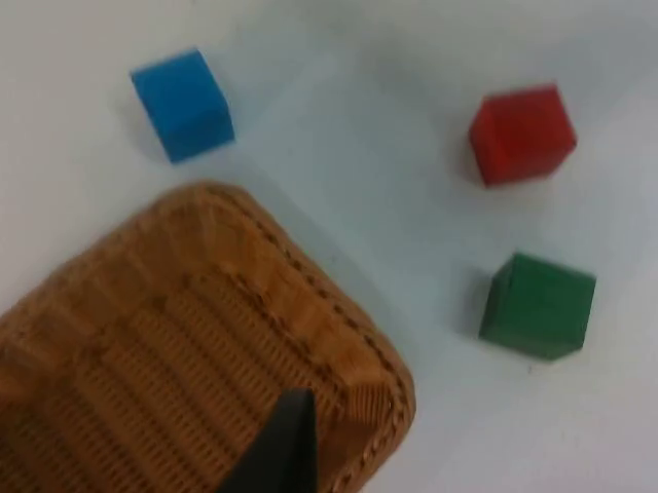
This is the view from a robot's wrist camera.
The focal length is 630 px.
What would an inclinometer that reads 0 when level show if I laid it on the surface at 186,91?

1 deg

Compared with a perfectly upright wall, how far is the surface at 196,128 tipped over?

2 deg

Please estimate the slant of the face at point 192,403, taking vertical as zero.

87 deg

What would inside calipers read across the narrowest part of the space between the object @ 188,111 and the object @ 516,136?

0.165 meters

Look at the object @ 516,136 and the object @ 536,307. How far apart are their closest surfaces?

0.065 meters

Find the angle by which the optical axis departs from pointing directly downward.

21 deg

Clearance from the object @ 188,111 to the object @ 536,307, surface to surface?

0.202 meters

